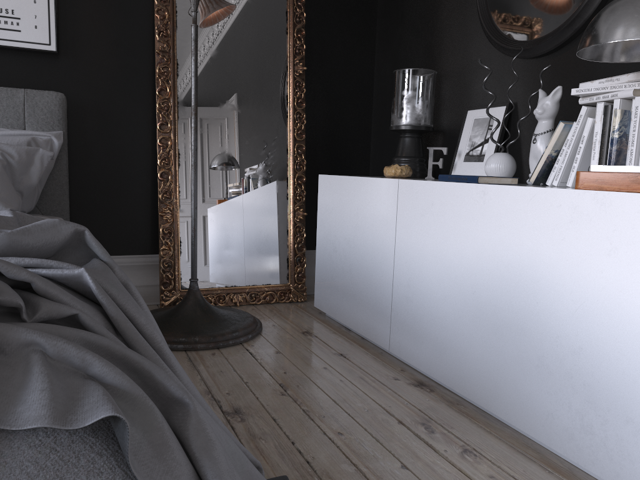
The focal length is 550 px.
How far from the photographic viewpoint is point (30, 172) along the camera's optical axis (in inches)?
111

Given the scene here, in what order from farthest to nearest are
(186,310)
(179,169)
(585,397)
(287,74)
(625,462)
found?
(287,74)
(179,169)
(186,310)
(585,397)
(625,462)

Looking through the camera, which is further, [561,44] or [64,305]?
[561,44]

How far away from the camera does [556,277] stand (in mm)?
1766

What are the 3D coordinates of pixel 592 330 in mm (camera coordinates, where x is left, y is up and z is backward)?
(-811, -237, -1648)

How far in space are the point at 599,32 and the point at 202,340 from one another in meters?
2.13

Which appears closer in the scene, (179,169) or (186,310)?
(186,310)

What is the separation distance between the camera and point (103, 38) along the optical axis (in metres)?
3.31

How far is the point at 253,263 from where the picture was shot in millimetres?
3704

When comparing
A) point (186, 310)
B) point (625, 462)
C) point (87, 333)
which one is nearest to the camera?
point (87, 333)

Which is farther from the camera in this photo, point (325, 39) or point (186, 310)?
point (325, 39)

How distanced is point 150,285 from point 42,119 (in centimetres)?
117

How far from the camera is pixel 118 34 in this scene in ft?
11.0

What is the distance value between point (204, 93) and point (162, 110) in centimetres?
29

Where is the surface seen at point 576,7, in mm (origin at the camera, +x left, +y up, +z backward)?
(-1116, 1058, -2410)

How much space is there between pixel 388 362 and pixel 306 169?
1.75 m

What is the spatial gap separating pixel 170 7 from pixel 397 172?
1.72m

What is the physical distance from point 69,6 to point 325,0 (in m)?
1.65

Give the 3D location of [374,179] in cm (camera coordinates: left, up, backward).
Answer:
(-28, 36, -280)

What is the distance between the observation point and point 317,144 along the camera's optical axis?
3.97 m

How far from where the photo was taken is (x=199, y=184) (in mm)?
3525

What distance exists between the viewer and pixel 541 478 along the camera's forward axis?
1707 mm

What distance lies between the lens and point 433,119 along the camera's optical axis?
343cm
